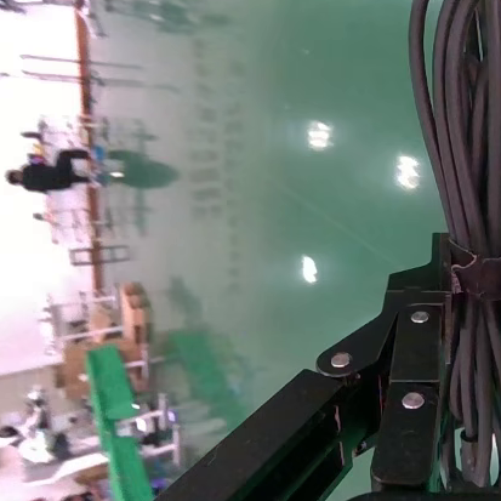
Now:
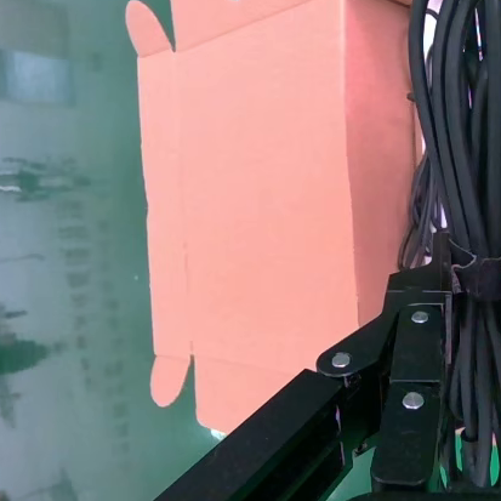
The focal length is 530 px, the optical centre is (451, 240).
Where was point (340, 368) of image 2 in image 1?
on the gripper
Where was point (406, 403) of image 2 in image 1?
on the gripper
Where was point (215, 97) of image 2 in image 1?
out of view
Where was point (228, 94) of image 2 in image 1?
out of view
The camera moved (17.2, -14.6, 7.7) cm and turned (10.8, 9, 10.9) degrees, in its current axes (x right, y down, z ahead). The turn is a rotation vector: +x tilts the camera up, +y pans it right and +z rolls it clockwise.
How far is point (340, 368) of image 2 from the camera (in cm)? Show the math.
Match in image 1: it moves with the camera, so can't triangulate
Depth by eye ~ 10.7 cm
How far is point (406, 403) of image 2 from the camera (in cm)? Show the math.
Match in image 1: it moves with the camera, so can't triangulate
Depth by eye ~ 9.4 cm
